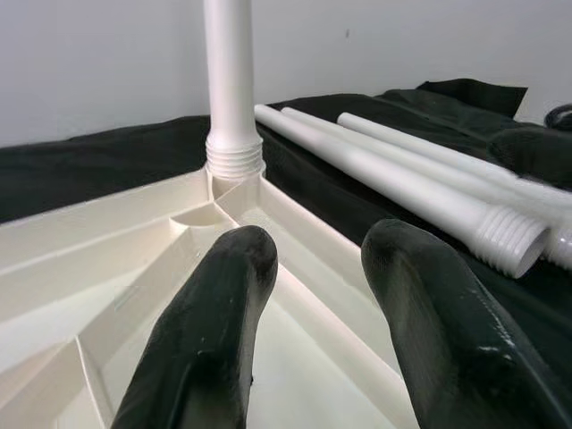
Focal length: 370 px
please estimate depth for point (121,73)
I'd say 0.419 metres.

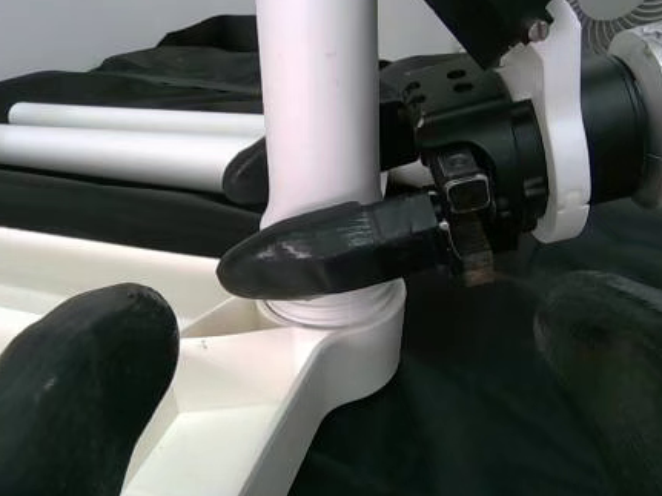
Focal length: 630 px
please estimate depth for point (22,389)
I'd say 0.063 metres.

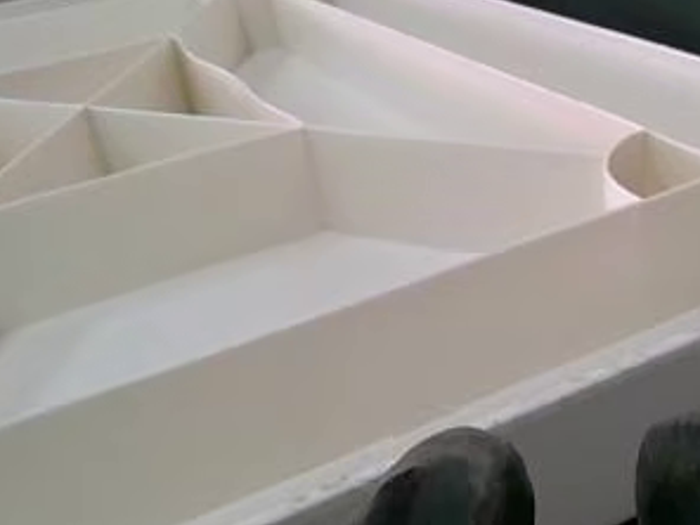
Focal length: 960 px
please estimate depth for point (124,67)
I'd say 0.300 metres.

